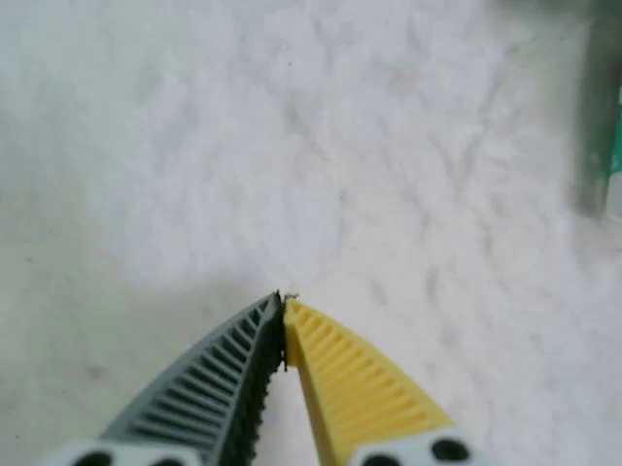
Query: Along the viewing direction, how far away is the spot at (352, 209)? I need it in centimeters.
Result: 14.6 cm
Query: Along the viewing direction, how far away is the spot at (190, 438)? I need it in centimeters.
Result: 8.1 cm
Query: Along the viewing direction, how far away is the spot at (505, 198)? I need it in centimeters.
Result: 14.4 cm
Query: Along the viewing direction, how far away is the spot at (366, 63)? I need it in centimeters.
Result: 15.4 cm
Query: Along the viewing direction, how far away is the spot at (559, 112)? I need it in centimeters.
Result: 14.8 cm
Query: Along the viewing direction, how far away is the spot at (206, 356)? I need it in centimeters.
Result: 10.1 cm
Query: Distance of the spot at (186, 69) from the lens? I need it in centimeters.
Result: 15.8 cm
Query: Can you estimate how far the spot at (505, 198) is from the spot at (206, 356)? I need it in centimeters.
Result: 10.5 cm
